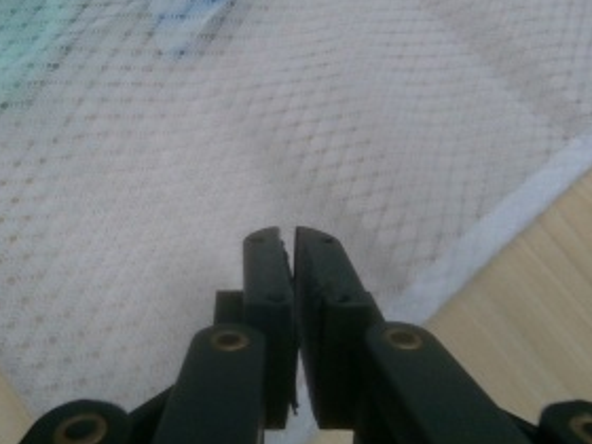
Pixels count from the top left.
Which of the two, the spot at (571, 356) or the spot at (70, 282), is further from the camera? the spot at (571, 356)
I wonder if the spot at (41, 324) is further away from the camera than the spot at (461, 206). no
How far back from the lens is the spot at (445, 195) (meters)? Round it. 0.17 m
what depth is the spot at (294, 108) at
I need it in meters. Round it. 0.17 m
